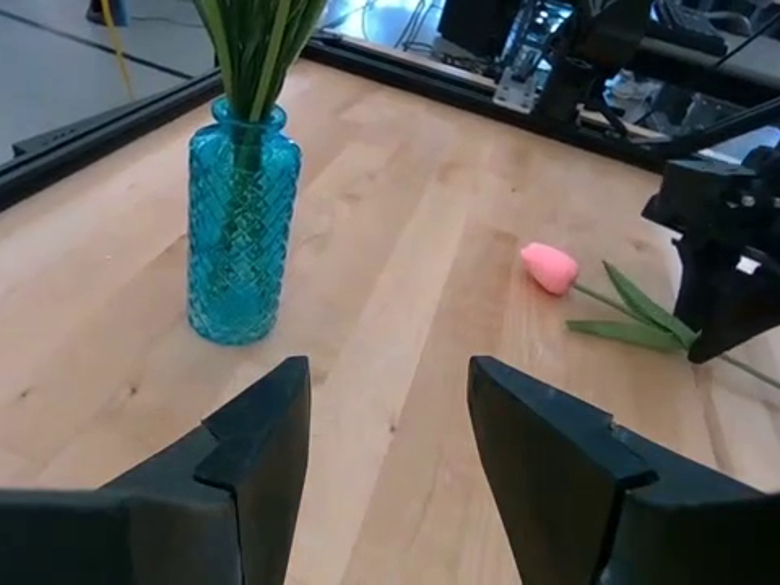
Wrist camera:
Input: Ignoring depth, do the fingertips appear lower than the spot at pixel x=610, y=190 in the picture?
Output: yes
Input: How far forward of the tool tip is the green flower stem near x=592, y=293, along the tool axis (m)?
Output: 0.312 m
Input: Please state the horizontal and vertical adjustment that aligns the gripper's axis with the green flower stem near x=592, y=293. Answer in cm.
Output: right: 19.5 cm / down: 8.8 cm
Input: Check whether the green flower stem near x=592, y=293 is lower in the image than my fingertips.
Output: no
